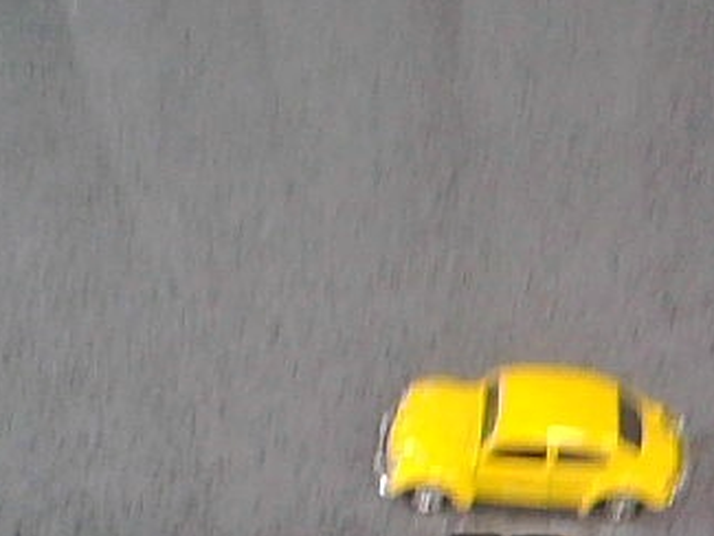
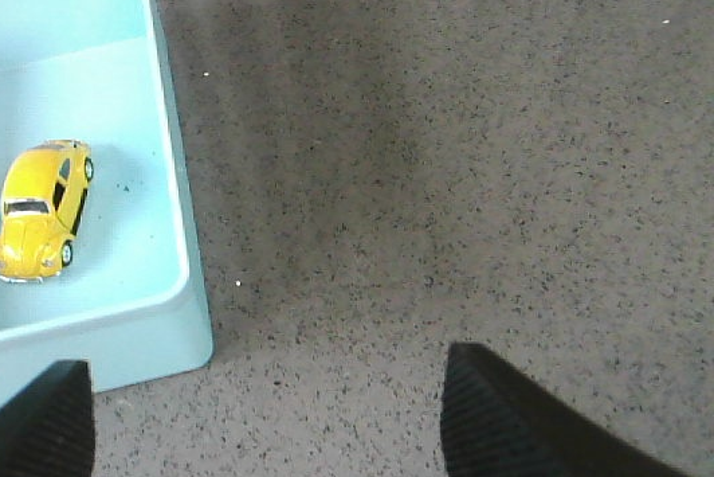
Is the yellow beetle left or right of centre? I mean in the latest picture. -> left
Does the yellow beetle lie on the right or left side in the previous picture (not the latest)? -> right
